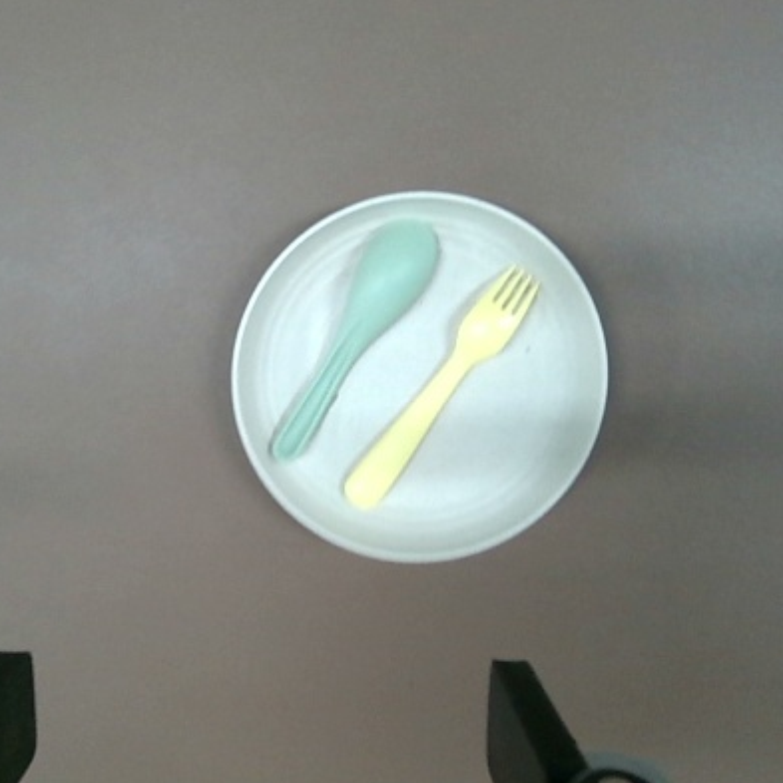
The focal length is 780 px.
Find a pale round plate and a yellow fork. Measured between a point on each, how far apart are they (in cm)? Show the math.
Pale round plate: at (507, 451), depth ≈ 43.7 cm
Yellow fork: at (497, 313), depth ≈ 41.3 cm
Offset in the image plane ≈ 7.6 cm
Depth offset = 43.7 - 41.3 = 2.4 cm
Distance = √(offset in the image plane² + depth offset²) = √(7.6² + 2.4²) = 8.0 cm
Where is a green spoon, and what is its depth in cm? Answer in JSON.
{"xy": [399, 254], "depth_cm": 40.8}
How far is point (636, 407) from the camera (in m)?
0.431
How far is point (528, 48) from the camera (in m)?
0.401
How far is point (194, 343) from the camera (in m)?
0.441
